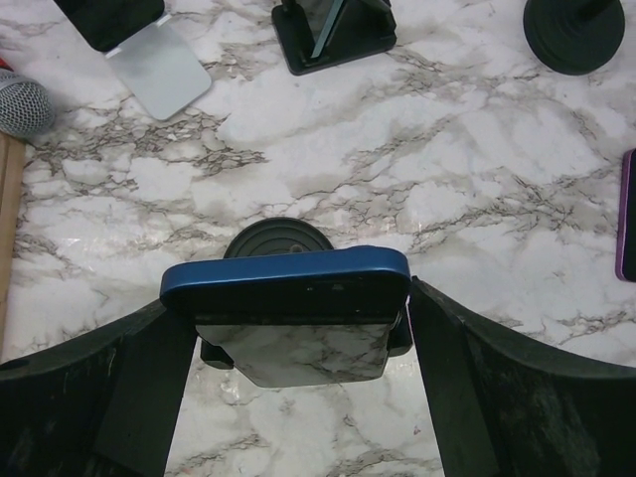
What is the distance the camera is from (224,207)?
0.369 metres

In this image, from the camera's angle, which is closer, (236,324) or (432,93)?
(236,324)

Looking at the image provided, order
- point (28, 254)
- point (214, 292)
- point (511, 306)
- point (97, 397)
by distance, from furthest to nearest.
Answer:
point (511, 306), point (28, 254), point (214, 292), point (97, 397)

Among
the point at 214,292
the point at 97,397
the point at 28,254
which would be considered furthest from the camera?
the point at 28,254

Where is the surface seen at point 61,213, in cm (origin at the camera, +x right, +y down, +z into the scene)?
(-23.5, -2.5, 35.0)

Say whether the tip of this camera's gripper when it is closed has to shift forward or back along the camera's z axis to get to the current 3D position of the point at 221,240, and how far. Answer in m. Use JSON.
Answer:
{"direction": "forward", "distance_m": 0.218}

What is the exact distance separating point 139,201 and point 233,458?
25.3 centimetres

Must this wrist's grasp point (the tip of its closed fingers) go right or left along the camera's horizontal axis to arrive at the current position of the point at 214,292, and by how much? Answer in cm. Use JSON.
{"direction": "left", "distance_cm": 2.5}

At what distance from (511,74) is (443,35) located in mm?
85

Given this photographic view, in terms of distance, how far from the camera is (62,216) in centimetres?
35.0

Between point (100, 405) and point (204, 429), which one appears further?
point (204, 429)

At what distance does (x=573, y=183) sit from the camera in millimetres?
420

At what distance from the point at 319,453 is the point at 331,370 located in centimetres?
22.9

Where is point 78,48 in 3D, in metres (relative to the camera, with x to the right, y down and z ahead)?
(-0.226, -0.180, 0.360)

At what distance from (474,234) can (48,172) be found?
41.3 centimetres

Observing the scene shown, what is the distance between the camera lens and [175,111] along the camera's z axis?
362 mm

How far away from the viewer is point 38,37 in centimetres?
35.6

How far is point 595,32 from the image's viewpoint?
1.363 feet

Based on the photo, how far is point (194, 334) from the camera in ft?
0.455

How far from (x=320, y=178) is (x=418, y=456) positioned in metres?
0.291

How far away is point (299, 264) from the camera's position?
11.0 cm

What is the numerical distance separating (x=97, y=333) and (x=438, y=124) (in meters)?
0.381

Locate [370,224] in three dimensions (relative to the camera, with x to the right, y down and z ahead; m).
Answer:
(0.049, -0.016, 0.387)

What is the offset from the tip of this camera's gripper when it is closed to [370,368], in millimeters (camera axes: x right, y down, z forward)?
(30, 42, 39)

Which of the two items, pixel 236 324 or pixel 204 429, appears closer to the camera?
pixel 236 324

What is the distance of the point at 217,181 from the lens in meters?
0.370

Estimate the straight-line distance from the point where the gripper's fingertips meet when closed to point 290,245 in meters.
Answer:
0.211
